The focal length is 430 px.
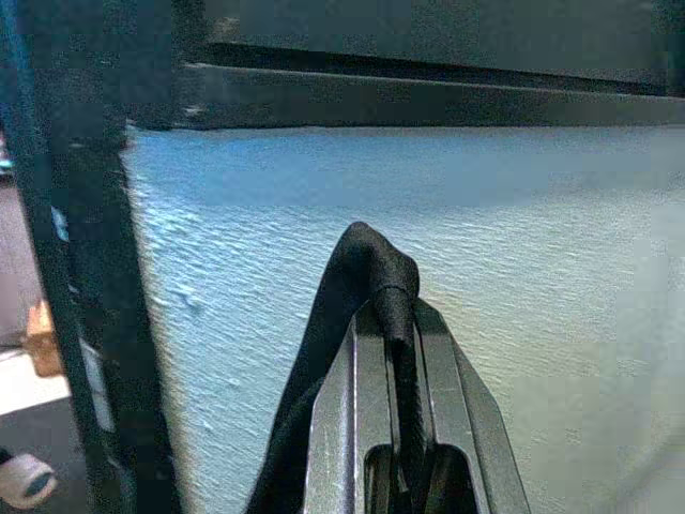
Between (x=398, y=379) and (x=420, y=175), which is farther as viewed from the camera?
(x=420, y=175)

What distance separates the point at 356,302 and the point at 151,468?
0.15 m

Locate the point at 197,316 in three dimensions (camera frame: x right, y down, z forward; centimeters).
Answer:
(-6.4, 2.8, 19.1)

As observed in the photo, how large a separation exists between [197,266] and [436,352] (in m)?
0.13

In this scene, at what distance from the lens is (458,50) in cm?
22.6

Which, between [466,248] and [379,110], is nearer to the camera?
[379,110]

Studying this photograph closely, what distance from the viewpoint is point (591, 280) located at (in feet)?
1.27

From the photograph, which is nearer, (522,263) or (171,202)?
(171,202)

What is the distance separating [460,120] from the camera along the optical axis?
0.23m

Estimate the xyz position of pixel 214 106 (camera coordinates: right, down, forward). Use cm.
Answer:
(-4.8, -5.5, 16.3)

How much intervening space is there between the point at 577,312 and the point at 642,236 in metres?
0.11

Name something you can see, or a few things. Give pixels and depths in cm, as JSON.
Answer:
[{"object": "pale blue wall", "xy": [514, 213], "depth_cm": 29.8}]

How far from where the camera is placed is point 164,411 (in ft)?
0.65

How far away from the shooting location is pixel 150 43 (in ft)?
0.48

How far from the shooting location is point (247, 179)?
18.6 centimetres

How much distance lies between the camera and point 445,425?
0.07 meters

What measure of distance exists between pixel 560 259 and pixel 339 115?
24.4 centimetres

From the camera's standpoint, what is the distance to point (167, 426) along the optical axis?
0.20 metres
